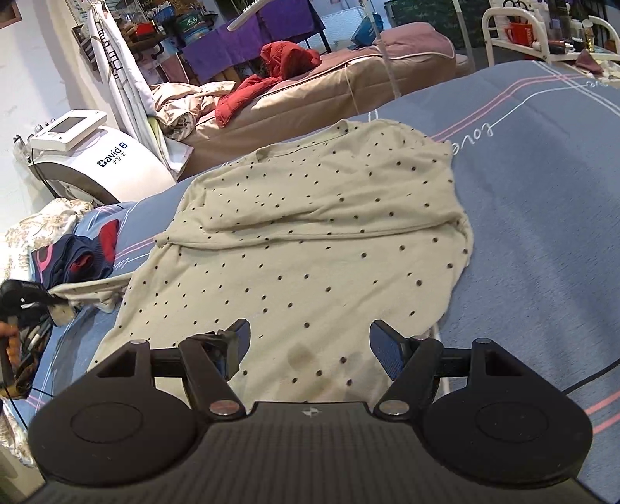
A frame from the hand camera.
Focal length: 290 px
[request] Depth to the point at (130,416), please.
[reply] 45 millimetres
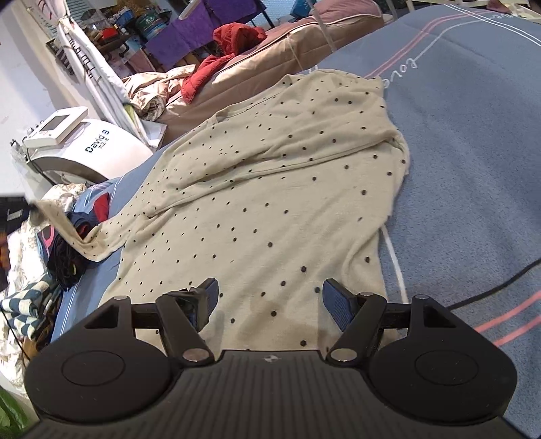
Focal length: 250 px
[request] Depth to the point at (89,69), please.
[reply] 898 millimetres
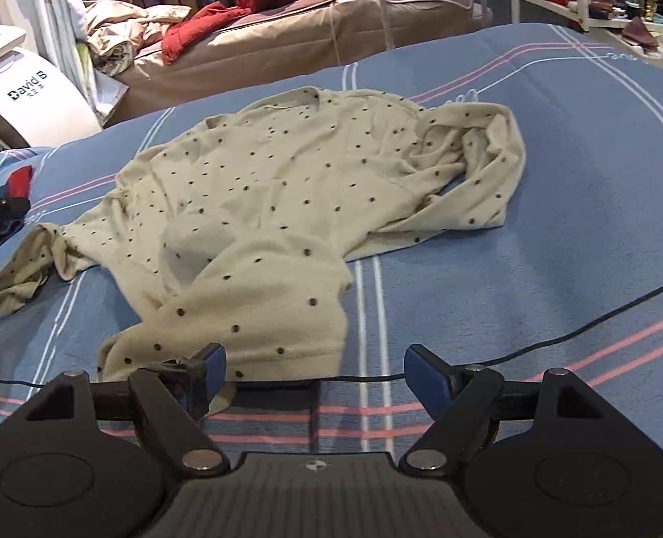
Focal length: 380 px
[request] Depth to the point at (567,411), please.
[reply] 74 millimetres
